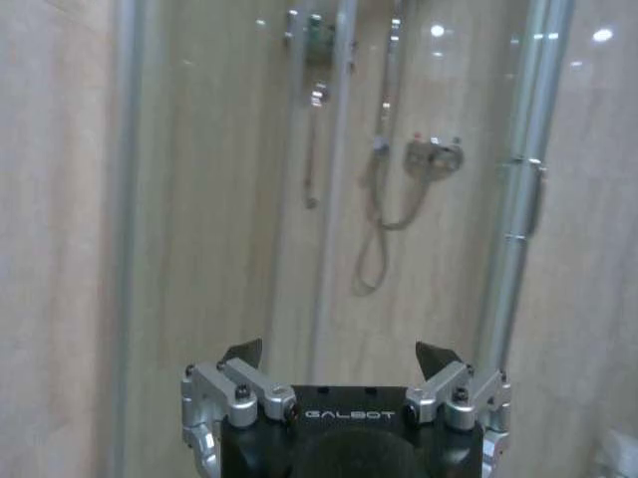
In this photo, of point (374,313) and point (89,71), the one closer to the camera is point (89,71).
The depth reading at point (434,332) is 1.27m.
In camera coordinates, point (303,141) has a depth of 1.42m.
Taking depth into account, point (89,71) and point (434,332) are 1.21m apart.
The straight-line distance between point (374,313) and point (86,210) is 1.01m.
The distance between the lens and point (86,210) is 0.68m.
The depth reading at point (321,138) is 1.39m.
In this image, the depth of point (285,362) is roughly 1.47m.
